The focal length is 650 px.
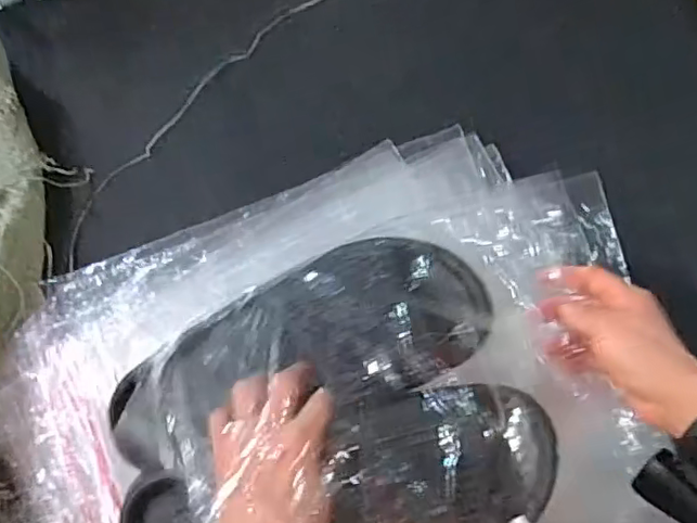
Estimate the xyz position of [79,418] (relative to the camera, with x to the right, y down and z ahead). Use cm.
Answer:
(-20.1, 11.7, 47.5)

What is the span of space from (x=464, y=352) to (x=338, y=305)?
0.094 meters

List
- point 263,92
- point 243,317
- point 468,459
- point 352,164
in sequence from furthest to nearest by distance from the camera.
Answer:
point 263,92 → point 352,164 → point 243,317 → point 468,459

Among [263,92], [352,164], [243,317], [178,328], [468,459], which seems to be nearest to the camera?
[468,459]

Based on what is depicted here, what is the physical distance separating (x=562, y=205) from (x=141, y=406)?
34.2cm

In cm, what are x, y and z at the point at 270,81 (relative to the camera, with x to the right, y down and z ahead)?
(-7.5, -17.1, 61.5)

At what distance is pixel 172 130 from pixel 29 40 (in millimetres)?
151

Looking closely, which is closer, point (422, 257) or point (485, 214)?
point (422, 257)

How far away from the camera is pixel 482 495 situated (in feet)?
1.279

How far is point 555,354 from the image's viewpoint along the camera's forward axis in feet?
1.542

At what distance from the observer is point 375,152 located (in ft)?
1.795

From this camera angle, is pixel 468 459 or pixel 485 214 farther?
pixel 485 214

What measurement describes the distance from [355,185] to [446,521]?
27.3 cm

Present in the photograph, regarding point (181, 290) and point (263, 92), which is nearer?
point (181, 290)

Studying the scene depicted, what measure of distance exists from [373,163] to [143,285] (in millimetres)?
212

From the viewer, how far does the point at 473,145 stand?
1.745 feet

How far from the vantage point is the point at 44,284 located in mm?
508

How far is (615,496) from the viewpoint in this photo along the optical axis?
471 mm

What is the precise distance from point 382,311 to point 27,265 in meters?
0.290

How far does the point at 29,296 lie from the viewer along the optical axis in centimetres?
50.0

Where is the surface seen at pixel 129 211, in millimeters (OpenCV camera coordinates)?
(-194, -45, 565)

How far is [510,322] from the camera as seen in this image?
1.533ft

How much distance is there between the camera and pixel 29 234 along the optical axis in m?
0.512
